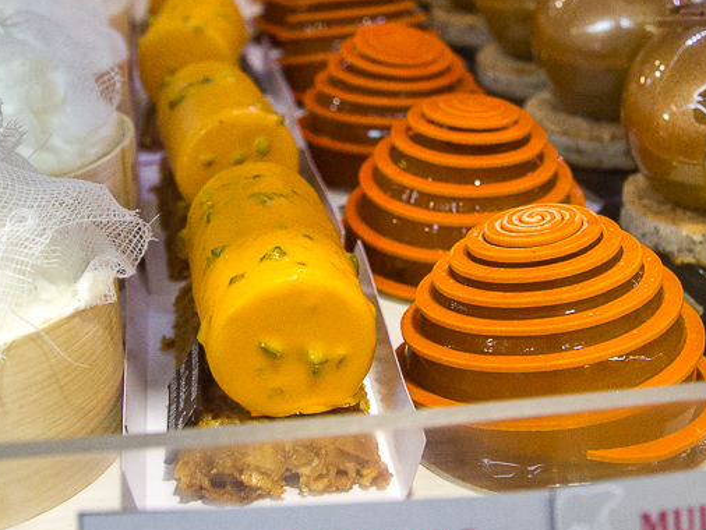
- The point at (91, 137) and the point at (43, 276): which one is nearer to the camera?
- Pretty sure it's the point at (43, 276).
- depth from camera for the yellow mango log cake at pixel (276, 294)
Report lengths in cm. No need to be exact.
- That's 33 cm.
- Between the point at (470, 190) and the orange spiral ring pastry at pixel (557, 343), which is further from where the shot was taken?
- My answer is the point at (470, 190).
- What's the as-the-crow-flies distance from the point at (91, 137) to the yellow mango log cake at pixel (276, 294)? Report lengths in cm. No need to be exact.
- ~10 cm
- depth of the point at (470, 269)
Report lengths in cm. No need to be exact.
- Depth: 37 cm.
- If you stretched a string from the orange spiral ring pastry at pixel (557, 343) straight to the point at (43, 276), how long would it be? Report lengths in cm. No need to be exact.
- approx 11 cm
- Taking depth into account, what's the distance between the point at (470, 190) and the point at (470, 269)? Report lengths in cm. No need to be exact.
- Just about 6 cm.
